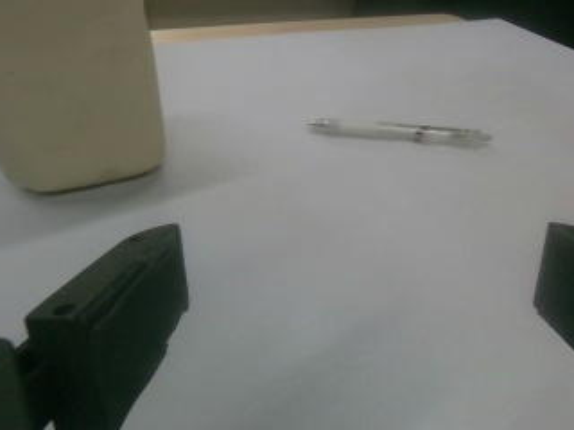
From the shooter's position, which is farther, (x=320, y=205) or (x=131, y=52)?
(x=320, y=205)

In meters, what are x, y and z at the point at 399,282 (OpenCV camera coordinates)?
(0.058, 0.035, 0.196)

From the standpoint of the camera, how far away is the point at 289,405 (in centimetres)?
14.9

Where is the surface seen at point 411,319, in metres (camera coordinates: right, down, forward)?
(0.059, 0.050, 0.179)

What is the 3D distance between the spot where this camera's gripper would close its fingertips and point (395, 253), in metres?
0.106

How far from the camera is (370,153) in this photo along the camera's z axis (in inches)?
11.06

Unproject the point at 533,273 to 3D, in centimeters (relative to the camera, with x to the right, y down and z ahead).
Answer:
(13.8, 3.3, 20.4)

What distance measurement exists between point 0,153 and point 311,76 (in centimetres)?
25.6

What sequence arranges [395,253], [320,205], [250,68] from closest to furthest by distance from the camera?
[395,253] < [320,205] < [250,68]

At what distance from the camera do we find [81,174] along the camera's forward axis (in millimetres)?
217

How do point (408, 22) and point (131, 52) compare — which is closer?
point (131, 52)

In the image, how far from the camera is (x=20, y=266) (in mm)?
191

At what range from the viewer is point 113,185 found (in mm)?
236

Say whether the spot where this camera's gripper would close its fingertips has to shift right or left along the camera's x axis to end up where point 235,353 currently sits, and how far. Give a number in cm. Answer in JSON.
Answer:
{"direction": "left", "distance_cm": 4.1}

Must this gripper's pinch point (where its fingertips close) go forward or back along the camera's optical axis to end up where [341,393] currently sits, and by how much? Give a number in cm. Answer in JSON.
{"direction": "forward", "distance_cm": 4.1}

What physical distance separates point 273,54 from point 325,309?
305 millimetres

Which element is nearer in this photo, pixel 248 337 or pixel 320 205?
pixel 248 337

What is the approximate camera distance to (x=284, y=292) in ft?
0.615

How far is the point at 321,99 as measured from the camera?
338 mm

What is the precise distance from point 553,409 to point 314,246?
0.129m

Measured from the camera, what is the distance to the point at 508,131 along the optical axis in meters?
0.322

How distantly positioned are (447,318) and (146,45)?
0.196 m

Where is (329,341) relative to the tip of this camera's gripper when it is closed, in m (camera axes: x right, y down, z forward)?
(-0.002, 0.048, 0.057)

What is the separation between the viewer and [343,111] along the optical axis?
1.060 feet

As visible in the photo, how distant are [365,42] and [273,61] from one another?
0.443 feet

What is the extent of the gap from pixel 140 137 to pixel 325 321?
5.56 inches

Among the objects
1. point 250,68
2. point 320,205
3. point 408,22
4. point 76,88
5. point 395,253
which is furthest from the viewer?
point 408,22
